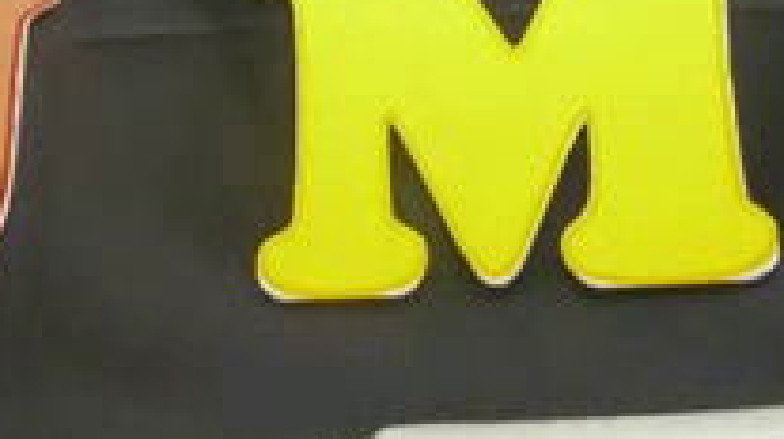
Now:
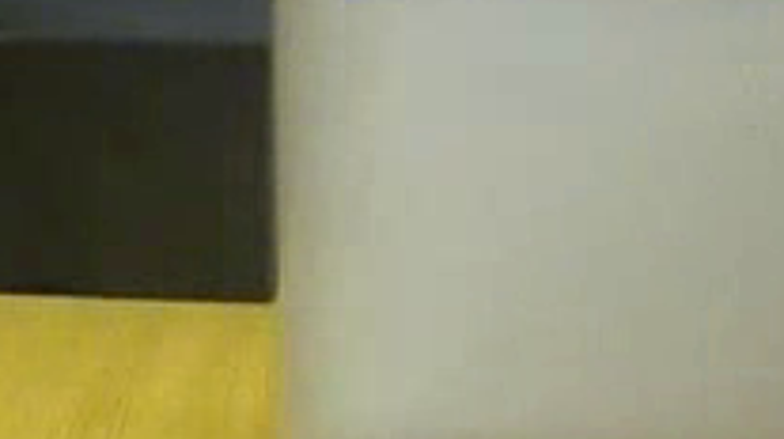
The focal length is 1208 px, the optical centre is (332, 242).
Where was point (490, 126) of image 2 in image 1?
out of view
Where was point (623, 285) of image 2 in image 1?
out of view
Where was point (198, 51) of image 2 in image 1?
out of view
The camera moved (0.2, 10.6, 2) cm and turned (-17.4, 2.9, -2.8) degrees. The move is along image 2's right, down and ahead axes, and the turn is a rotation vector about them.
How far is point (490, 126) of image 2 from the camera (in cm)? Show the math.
Match in image 1: out of view, so can't triangulate
Estimated depth ≈ 22.1 cm
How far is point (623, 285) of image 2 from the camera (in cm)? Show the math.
Match in image 1: out of view, so can't triangulate
Estimated depth ≈ 23.0 cm
